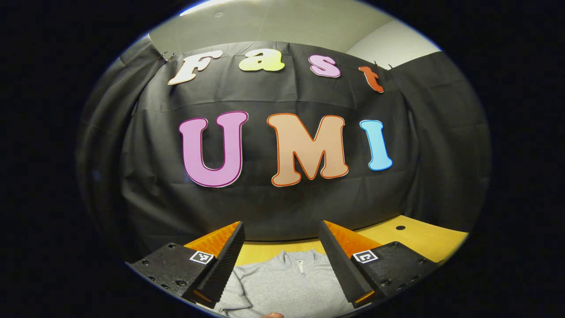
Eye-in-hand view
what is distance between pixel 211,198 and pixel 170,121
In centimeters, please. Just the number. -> 43.6
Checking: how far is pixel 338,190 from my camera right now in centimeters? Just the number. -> 54.9
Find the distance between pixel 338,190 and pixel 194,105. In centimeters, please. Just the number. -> 75.1
